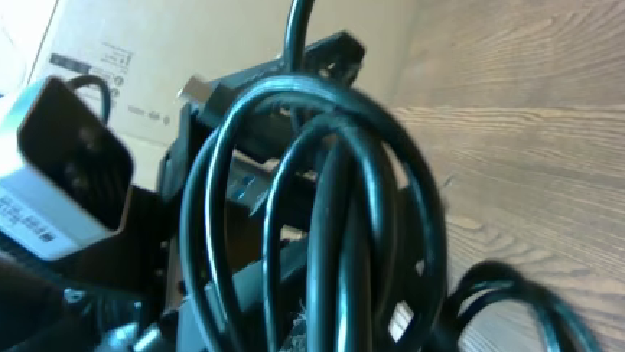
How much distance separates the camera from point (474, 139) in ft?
2.19

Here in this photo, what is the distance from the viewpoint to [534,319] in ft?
1.53

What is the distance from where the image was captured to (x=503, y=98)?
24.60 inches

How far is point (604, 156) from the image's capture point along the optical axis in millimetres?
437

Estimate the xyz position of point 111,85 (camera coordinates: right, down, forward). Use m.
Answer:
(-0.367, -0.167, 0.894)

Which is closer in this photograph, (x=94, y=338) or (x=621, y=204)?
(x=94, y=338)

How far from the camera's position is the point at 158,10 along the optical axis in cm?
89.8

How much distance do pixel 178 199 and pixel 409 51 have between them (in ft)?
2.95

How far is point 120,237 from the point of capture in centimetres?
17.5

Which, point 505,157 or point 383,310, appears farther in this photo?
point 505,157

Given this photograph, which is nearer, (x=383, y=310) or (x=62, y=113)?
(x=383, y=310)

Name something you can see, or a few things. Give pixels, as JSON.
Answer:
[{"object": "cables", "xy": [329, 225]}]

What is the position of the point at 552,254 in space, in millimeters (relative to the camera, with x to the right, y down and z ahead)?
(250, 82, 468)

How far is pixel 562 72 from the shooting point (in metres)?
0.53

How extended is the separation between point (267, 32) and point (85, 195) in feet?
2.85

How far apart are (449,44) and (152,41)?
0.55m

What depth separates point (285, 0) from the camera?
95.8 cm

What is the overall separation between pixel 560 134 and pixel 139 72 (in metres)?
0.74
